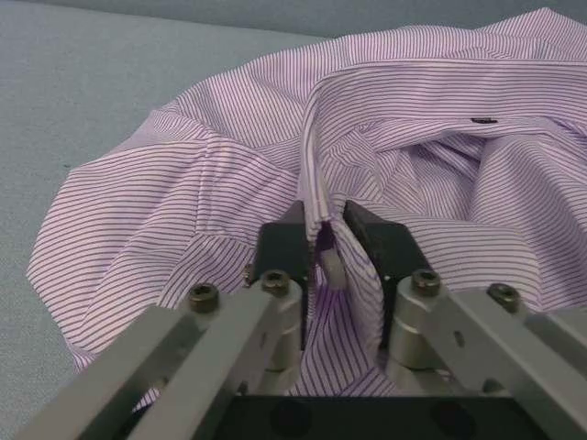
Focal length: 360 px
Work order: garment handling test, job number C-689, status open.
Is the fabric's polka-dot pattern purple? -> It's striped, not polka-dotted
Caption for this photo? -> Robot gripper pinching a crumpled striped garment
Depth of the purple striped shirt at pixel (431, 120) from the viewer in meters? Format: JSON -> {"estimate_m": 0.226}
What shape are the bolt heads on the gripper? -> Round
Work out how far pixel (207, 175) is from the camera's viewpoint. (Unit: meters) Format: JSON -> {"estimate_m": 0.181}
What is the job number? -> C-689
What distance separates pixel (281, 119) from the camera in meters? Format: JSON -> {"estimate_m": 0.219}
